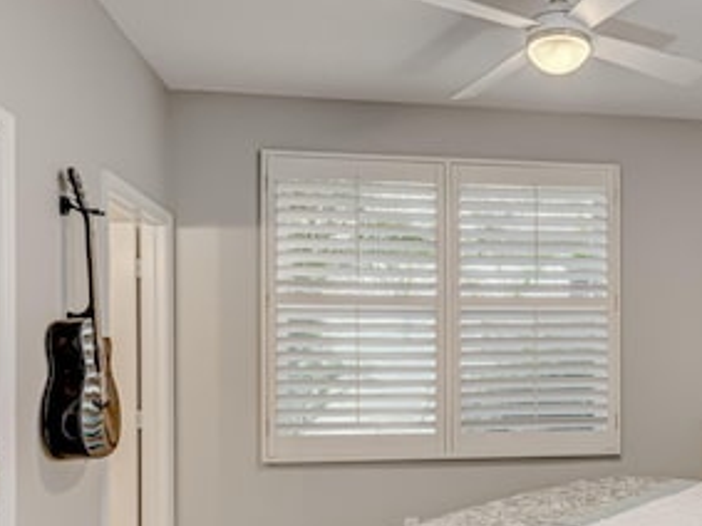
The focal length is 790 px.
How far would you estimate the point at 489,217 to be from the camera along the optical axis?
14.4 feet

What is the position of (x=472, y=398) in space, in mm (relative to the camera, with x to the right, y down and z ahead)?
(670, 743, 4260)

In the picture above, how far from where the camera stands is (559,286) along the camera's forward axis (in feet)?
14.2

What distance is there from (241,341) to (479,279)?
4.30 ft

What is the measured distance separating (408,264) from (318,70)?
3.51 ft

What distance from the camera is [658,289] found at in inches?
171

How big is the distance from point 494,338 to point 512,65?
179cm

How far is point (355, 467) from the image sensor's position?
4.24m

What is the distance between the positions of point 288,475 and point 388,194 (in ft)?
5.23

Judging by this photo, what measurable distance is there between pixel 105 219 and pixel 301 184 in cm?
117

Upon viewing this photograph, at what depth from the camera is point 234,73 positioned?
4.20 m

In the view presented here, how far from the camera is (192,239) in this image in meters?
4.43

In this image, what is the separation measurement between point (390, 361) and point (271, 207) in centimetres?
102

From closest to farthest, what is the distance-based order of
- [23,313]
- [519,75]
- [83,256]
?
[23,313], [83,256], [519,75]

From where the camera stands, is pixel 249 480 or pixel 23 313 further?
pixel 249 480

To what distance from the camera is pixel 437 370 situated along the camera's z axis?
14.0ft

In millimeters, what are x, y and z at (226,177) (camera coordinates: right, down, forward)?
(-612, -433, 4453)

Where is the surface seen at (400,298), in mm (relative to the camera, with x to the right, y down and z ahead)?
(282, 198, 4322)

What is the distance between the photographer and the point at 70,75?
3.23 meters

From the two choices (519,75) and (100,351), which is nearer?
(100,351)

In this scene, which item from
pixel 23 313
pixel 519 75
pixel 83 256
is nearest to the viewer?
pixel 23 313

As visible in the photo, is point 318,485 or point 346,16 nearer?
point 346,16

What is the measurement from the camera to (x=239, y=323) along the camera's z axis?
436 cm
